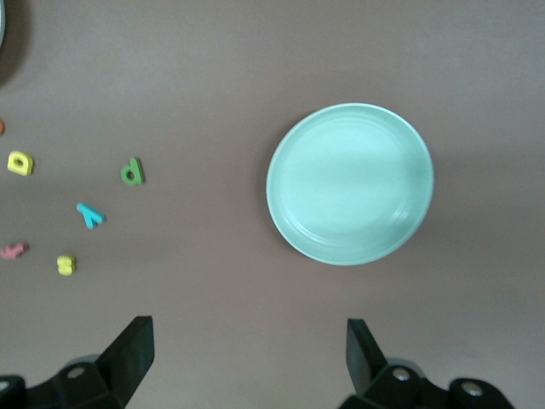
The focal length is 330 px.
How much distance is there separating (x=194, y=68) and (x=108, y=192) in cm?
19.0

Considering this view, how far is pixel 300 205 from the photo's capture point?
418 mm

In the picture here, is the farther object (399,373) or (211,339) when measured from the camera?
(211,339)

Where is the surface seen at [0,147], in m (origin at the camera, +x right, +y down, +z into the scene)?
(-0.339, -0.072, 0.403)

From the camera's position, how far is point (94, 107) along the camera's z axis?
0.389m

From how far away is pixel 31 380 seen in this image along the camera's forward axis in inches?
20.00

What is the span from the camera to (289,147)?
0.390 metres

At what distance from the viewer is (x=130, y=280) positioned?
18.01 inches

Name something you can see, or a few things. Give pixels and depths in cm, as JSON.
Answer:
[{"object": "pale green plate", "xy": [350, 183], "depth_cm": 41.0}]

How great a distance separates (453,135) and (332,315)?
0.287 m

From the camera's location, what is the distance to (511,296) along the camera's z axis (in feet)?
1.510

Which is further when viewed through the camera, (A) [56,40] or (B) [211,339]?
(B) [211,339]

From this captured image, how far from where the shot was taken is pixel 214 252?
444 millimetres

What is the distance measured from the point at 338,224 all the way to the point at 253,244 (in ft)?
0.378

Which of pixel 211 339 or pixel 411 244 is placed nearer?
pixel 411 244

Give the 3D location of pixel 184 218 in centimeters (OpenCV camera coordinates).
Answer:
(-11.8, 1.7, 43.0)

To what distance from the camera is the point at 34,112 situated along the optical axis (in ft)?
1.282

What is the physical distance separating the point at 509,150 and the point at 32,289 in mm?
661
